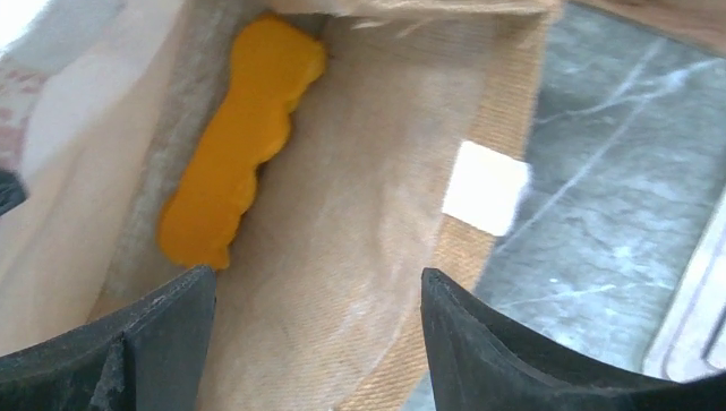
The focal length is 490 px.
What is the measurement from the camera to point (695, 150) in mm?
398

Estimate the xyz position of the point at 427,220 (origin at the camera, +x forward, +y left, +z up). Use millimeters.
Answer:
(267, -34, -8)

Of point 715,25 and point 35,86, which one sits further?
point 715,25

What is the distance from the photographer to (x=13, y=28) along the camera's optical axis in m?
0.14

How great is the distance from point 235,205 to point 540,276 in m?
0.26

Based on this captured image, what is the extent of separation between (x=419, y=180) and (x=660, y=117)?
24.6cm

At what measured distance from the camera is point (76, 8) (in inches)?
6.01

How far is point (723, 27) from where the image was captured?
1.241 ft

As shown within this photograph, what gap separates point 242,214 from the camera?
1.305ft

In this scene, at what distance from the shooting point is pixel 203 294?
0.432 ft

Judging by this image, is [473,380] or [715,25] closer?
[473,380]

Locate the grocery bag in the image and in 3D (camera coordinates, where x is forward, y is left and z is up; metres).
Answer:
(390, 171), at (0.295, -0.016, 0.020)

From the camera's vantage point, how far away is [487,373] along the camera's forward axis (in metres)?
0.08

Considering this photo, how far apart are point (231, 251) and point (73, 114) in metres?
0.23

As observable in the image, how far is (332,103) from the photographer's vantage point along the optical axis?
352 millimetres

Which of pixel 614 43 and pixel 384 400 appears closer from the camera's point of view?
pixel 384 400

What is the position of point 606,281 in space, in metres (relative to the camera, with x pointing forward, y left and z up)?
(0.414, -0.200, -0.063)

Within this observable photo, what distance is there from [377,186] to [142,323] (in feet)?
0.72
